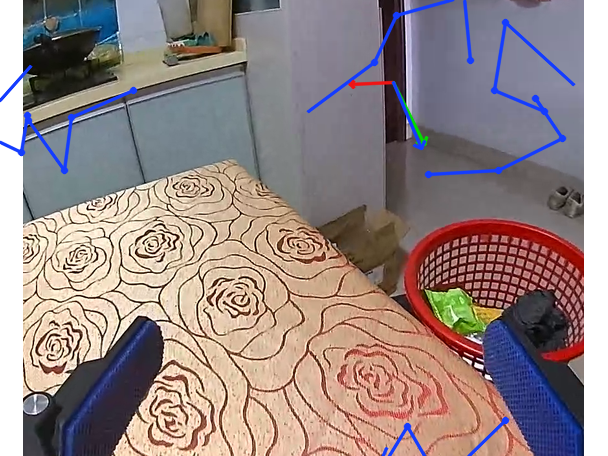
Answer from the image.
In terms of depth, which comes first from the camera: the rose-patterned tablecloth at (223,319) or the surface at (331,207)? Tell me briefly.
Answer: The nearer one is the rose-patterned tablecloth at (223,319).
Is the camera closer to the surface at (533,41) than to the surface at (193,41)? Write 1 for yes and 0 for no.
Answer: 0
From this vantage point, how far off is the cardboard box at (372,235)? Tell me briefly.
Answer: Approximately 1.2 metres.
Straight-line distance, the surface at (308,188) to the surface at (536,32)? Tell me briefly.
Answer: I get 1.5 metres.
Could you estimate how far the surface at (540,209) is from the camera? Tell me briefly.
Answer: Roughly 1.6 metres from the viewpoint.
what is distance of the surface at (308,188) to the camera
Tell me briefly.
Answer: 1.1 metres.
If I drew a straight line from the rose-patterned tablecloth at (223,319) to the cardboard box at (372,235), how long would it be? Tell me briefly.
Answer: 0.9 metres or so.
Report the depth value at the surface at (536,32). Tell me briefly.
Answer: Somewhere near 1.5 metres.
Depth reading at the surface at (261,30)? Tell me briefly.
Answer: Depth: 1.0 metres.
